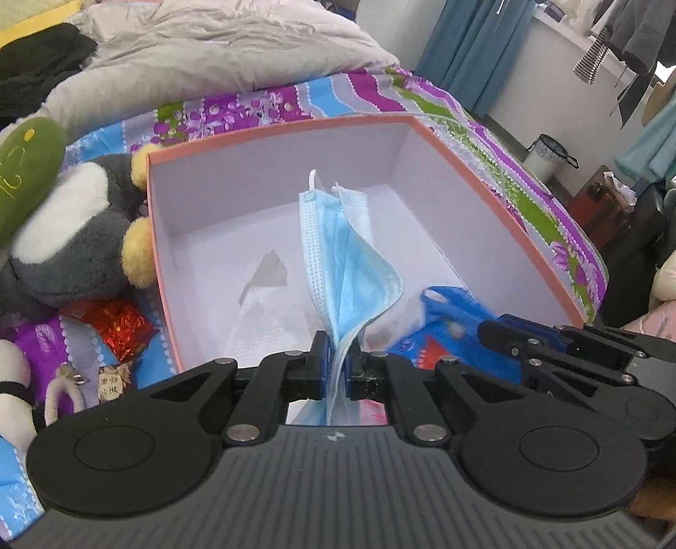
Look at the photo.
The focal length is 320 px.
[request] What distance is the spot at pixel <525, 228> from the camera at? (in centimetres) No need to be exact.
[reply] 43 cm
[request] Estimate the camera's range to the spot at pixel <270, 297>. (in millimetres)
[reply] 285 mm
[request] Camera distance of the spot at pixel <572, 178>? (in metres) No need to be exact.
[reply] 1.59 m
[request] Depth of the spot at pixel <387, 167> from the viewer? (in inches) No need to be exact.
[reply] 16 in
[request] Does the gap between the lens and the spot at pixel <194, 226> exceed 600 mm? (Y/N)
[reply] N
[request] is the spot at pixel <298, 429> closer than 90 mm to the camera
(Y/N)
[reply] Y
